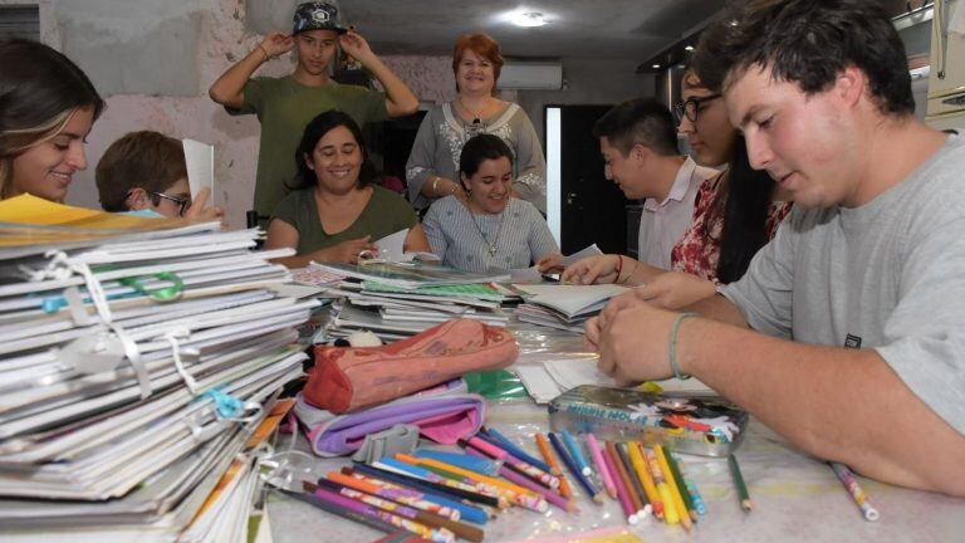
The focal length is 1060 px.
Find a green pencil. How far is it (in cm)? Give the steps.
Position in the image: (681, 487)
Opposite edges: (667, 451), (696, 521)
Size in the image = sqrt((696 - 667)**2 + (521 - 451)**2) = 76 px
True size ~ 7.1 cm
Distance from the camera = focal length * true size / size in the image = 1060 * 7.1 / 76 = 99.0 cm
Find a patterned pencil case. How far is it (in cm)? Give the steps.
Position in the image: (406, 365)
Opposite edges: (303, 392), (514, 340)
Size in the image = sqrt((514 - 303)**2 + (392 - 340)**2) = 217 px
True size ~ 23.5 cm
Distance from the camera = focal length * true size / size in the image = 1060 * 23.5 / 217 = 114.8 cm
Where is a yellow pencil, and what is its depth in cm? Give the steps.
Position in the image: (672, 488)
Opposite edges: (656, 445), (689, 528)
Size in the image = sqrt((689 - 656)**2 + (528 - 445)**2) = 89 px
True size ~ 7.9 cm
Distance from the camera = focal length * true size / size in the image = 1060 * 7.9 / 89 = 94.1 cm
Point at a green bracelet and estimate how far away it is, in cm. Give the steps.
Position in the image: (675, 345)
Opposite edges: (675, 376), (681, 313)
Size in the image = sqrt((681 - 675)**2 + (376 - 313)**2) = 63 px
True size ~ 6.9 cm
Distance from the camera = focal length * true size / size in the image = 1060 * 6.9 / 63 = 116.1 cm
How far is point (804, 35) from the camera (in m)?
1.144
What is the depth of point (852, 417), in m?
0.993
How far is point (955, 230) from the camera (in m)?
1.059
